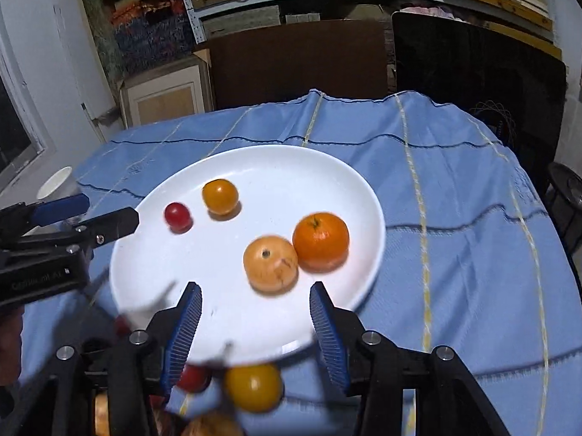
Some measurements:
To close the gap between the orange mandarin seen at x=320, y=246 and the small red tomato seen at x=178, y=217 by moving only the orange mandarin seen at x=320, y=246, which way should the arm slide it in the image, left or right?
left

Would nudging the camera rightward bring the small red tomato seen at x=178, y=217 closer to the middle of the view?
no

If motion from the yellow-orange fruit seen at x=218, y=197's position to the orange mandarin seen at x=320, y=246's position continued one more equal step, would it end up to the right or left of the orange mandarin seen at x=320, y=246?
right

